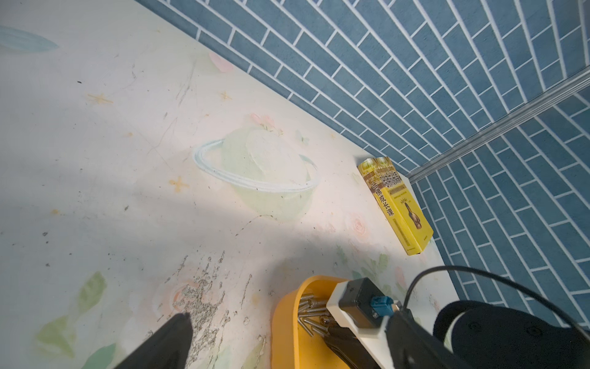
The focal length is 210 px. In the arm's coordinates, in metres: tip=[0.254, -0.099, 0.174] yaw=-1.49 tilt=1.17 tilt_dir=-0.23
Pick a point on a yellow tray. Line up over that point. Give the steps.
Yellow tray: pixel (308, 346)
Spot straight below the gripper: (188, 334)
Error right in the picture ≈ 0.155 m
Error up in the picture ≈ -0.010 m
Picture right, in the arm's axes = (cos(yaw), sin(yaw)) = (cos(-1.49), sin(-1.49)) = (0.081, -0.997)
Picture up, in the arm's axes = (-sin(yaw), cos(yaw)) = (0.997, 0.081)
Move = error right · picture right + error up · picture up = 0.155 · (0.081, -0.997) + (-0.010) · (0.997, 0.081) = (0.003, -0.155) m
New position = tip + move = (0.254, -0.099) + (0.003, -0.155) = (0.257, -0.254) m
Distance to move = √(0.003² + (-0.155)²) = 0.155 m
Lined up before the move (within 0.02 m)? 0.155 ≥ 0.02, so no
